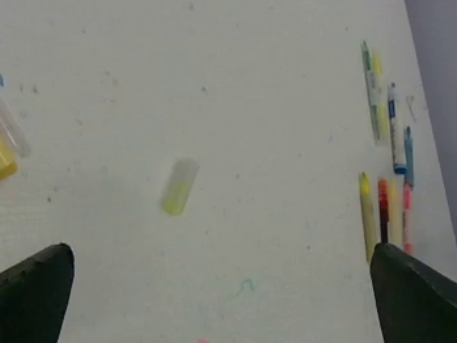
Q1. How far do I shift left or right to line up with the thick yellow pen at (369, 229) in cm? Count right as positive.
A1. 13.3

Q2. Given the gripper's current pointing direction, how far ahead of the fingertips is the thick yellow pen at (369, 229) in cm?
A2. 23.8

